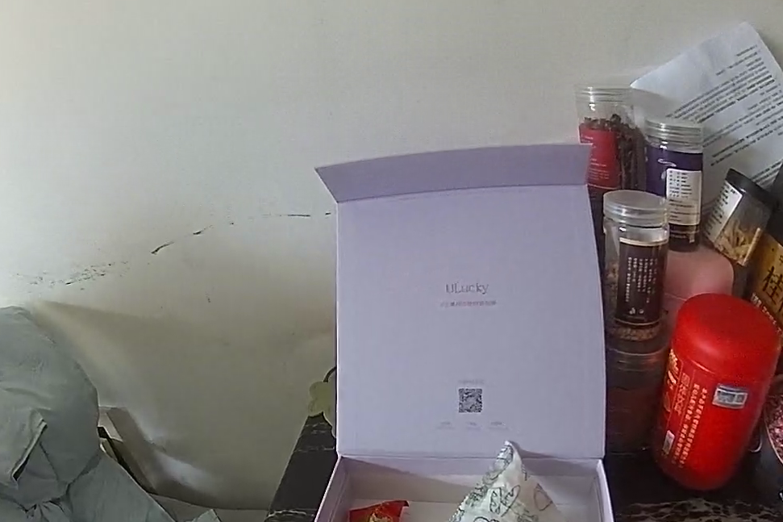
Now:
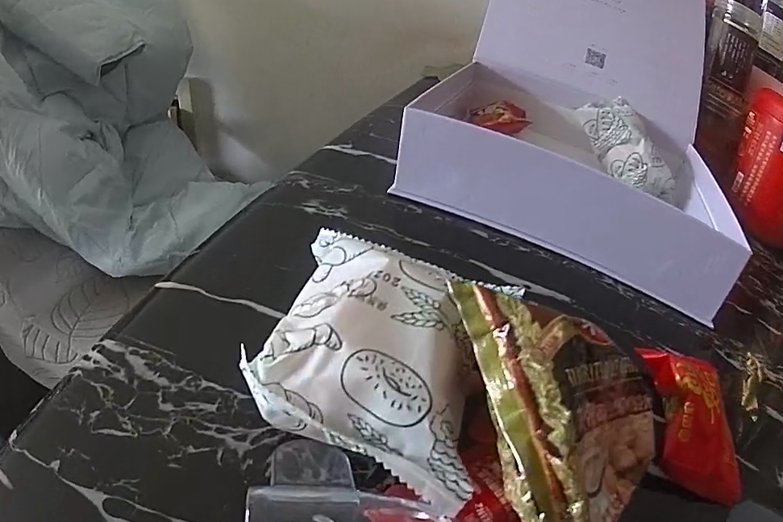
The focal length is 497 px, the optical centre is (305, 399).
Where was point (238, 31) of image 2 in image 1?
[129, 362]
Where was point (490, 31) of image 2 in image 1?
[346, 408]
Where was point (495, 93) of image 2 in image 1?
[373, 481]
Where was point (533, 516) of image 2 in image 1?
out of view
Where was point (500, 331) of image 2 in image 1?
out of view
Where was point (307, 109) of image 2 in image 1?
[223, 424]
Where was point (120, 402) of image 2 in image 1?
out of view
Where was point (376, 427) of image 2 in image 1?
out of view
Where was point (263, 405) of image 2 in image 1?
out of view
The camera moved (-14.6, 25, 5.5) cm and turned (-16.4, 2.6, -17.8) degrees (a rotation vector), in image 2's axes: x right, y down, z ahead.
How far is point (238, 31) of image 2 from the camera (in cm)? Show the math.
In image 1: (129, 362)
Lens distortion: too large to triangulate
Depth ≈ 65.5 cm
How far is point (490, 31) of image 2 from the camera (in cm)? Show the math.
In image 1: (346, 408)
Lens distortion: too large to triangulate
Depth ≈ 35.2 cm
